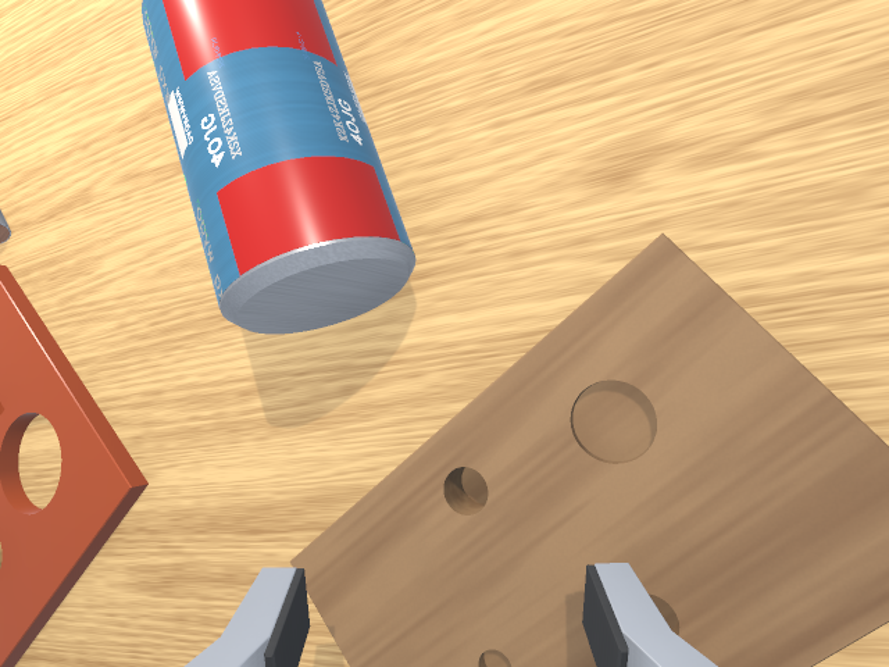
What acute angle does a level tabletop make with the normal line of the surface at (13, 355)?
89 degrees.

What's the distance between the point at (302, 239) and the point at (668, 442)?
0.12 metres.

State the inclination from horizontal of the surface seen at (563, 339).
0 degrees.

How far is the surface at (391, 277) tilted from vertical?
0 degrees.

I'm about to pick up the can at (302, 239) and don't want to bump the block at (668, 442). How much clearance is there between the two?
0.05 metres.

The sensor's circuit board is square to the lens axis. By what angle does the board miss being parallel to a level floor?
23 degrees.

